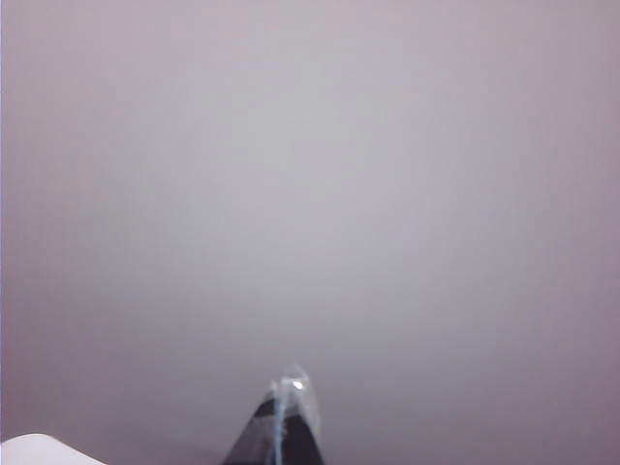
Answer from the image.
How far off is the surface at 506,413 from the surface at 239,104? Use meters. 0.675
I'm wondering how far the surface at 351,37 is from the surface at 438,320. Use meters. 0.472
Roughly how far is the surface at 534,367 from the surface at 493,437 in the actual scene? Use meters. 0.147
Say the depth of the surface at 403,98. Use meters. 0.671
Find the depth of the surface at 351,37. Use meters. 0.668
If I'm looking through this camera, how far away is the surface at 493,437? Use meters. 0.743
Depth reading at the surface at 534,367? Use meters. 0.695
